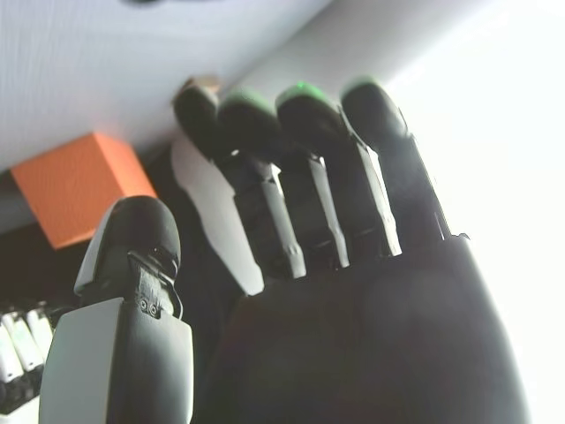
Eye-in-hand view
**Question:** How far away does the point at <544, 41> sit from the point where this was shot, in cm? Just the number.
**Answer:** 21.4

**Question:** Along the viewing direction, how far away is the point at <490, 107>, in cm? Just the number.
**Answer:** 26.0

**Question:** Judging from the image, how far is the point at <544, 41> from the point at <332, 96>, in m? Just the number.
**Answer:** 0.181

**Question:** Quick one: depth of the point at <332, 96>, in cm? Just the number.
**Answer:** 31.5

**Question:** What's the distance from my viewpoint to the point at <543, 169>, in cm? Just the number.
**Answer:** 26.8

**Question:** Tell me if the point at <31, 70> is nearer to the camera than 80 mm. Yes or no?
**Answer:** no

